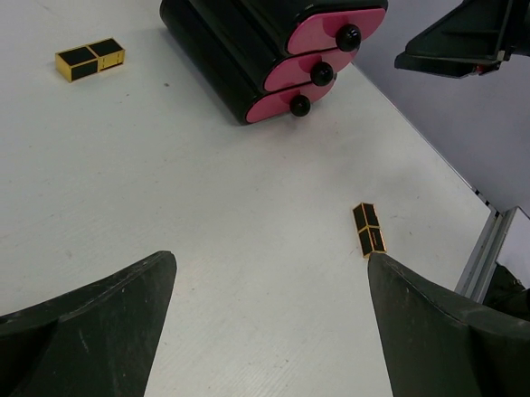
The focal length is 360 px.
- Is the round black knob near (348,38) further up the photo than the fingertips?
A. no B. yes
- B. yes
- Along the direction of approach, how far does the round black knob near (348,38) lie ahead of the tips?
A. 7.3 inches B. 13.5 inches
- B. 13.5 inches
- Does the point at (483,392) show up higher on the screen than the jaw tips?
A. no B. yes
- A. no
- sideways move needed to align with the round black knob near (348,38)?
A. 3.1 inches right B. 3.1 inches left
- A. 3.1 inches right
